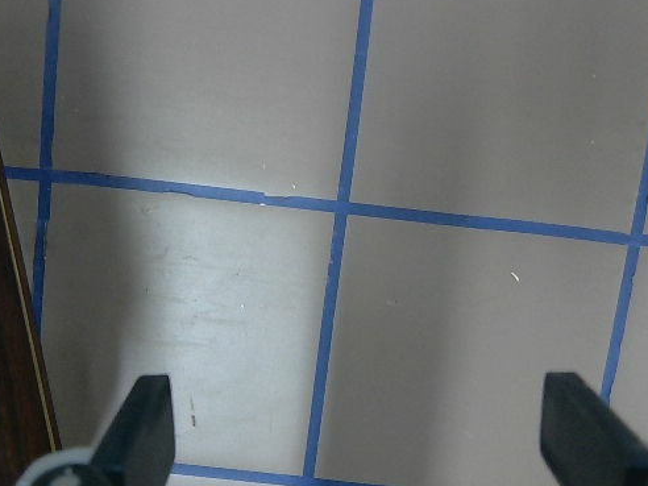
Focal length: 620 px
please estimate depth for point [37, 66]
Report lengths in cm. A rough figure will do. 47 centimeters
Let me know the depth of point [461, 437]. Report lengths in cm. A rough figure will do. 52 centimeters
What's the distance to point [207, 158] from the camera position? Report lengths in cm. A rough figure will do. 48 centimeters
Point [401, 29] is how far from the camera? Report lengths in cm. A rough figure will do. 47 centimeters
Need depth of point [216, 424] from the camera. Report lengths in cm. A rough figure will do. 51 centimeters
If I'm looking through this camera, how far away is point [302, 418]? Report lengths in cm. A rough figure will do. 51 centimeters
